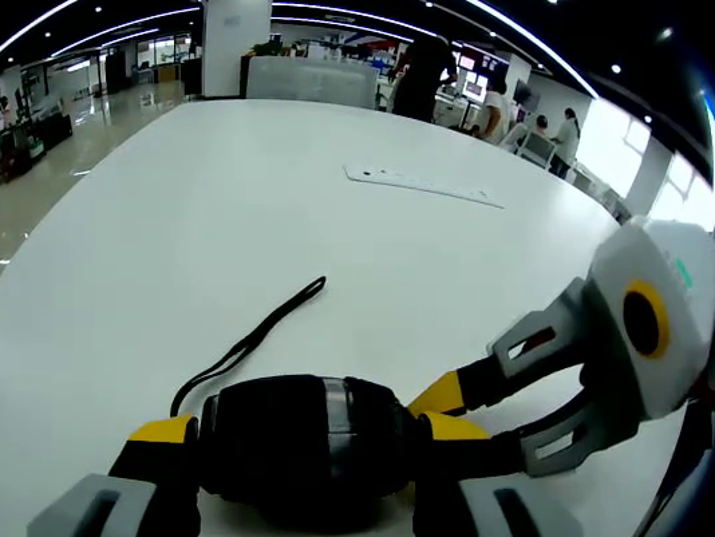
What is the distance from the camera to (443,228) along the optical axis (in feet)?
1.127

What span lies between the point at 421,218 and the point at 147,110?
0.795m

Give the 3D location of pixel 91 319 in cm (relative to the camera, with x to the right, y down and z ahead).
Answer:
(-21.5, 3.6, 15.4)

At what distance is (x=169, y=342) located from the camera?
0.163m

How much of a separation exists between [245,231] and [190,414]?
0.185 meters

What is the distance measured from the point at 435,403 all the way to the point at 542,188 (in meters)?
0.807

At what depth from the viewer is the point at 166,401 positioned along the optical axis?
0.132 metres

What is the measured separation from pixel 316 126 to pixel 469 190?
367 millimetres

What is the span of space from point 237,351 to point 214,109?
849mm

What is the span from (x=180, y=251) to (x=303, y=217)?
0.436 ft

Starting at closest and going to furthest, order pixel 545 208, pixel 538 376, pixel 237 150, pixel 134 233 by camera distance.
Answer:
pixel 538 376, pixel 134 233, pixel 237 150, pixel 545 208

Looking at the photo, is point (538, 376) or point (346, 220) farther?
point (346, 220)

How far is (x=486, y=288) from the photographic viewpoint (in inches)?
10.78

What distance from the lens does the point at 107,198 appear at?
0.279 metres

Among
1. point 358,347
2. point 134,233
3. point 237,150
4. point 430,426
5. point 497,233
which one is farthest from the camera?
point 237,150

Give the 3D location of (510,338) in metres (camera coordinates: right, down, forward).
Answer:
(0.087, 0.036, 0.138)

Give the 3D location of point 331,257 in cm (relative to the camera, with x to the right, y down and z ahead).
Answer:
(-2.4, -1.0, 26.0)

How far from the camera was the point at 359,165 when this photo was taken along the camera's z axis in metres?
0.444

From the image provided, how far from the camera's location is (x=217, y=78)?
3.514 meters

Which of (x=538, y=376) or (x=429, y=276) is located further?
(x=429, y=276)

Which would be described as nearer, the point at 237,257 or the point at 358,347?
the point at 358,347

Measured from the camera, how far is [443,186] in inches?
17.64

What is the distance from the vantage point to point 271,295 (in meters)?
0.214
